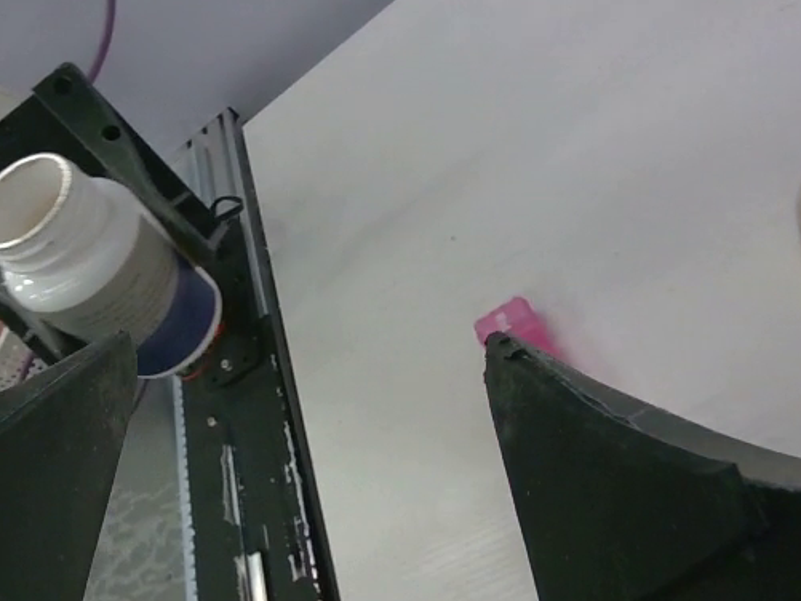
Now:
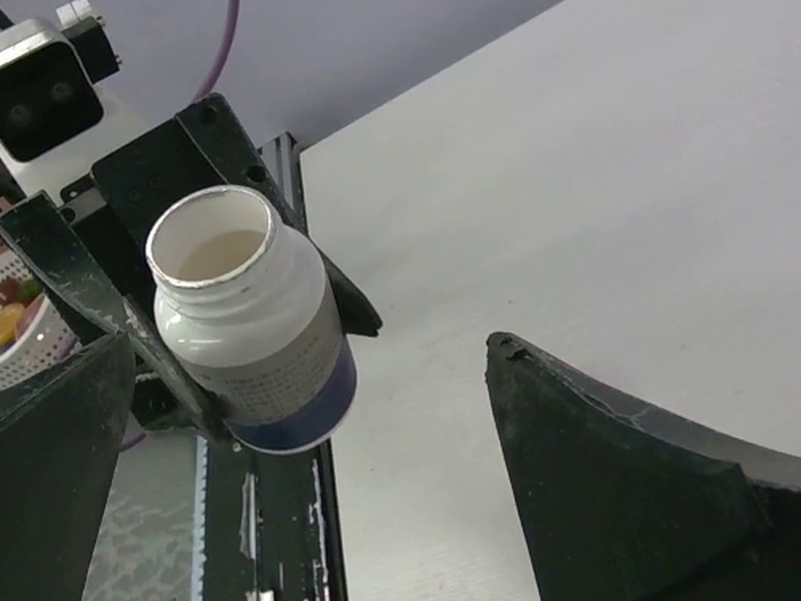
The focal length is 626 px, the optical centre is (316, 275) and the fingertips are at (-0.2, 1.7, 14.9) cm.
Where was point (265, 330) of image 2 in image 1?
[88, 274]
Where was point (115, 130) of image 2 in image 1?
out of view
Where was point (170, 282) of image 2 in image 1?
out of view
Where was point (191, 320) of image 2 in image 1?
[23, 275]
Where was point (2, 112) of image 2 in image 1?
out of view
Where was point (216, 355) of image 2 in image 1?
[57, 301]
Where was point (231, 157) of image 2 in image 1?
[88, 121]
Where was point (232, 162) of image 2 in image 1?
[89, 125]
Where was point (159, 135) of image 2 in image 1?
[24, 111]
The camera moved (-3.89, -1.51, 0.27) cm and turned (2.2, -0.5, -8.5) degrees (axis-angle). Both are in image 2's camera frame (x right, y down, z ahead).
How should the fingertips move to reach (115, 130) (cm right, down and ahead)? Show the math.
Match in image 1: out of view, so can't triangulate
Depth ~ 25.8 cm
Right of the camera = (x - centre x) * depth / focal length = (115 - 316) * 25.8 / 626 = -8.3 cm
Down from the camera = (y - centre y) * depth / focal length = (130 - 275) * 25.8 / 626 = -6.0 cm
Offset = (right, down, depth) - fingertips = (-8.3, -6.0, 25.8) - (-0.2, 1.7, 14.9) = (-8.1, -7.7, 10.9) cm
If I closed now, would that point be between the fingertips? no
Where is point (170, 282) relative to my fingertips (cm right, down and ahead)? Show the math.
Match in image 1: out of view, so can't triangulate
Depth ~ 15.1 cm
Right of the camera = (x - centre x) * depth / focal length = (170 - 316) * 15.1 / 626 = -3.5 cm
Down from the camera = (y - centre y) * depth / focal length = (282 - 275) * 15.1 / 626 = 0.2 cm
Offset = (right, down, depth) - fingertips = (-3.5, 0.2, 15.1) - (-0.2, 1.7, 14.9) = (-3.3, -1.5, 0.2) cm
If I closed now, would that point be between the fingertips? maybe
